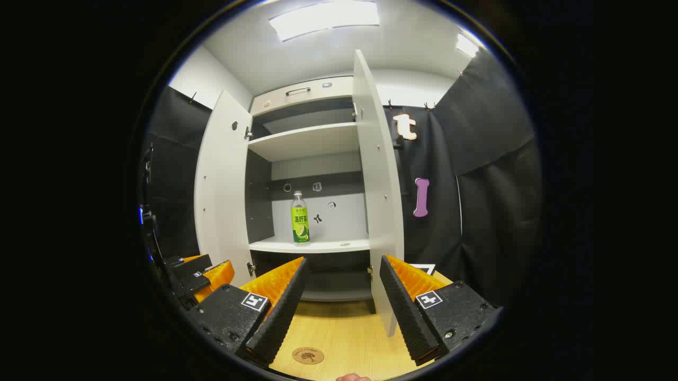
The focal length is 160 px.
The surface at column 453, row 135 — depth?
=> 78.8 cm.
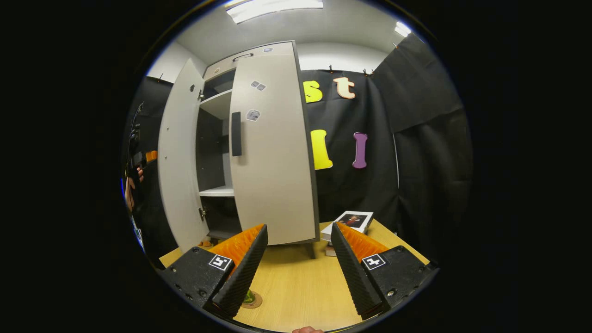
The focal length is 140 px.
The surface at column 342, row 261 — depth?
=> 9.6 cm.
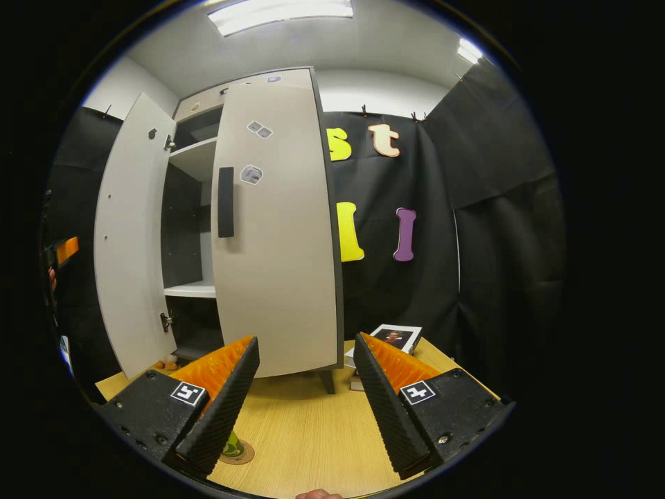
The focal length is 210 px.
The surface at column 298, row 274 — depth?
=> 36.0 cm.
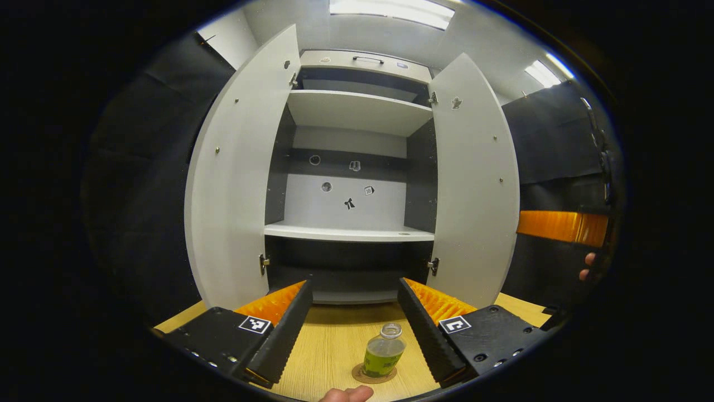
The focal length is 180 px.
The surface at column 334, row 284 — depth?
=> 51.9 cm.
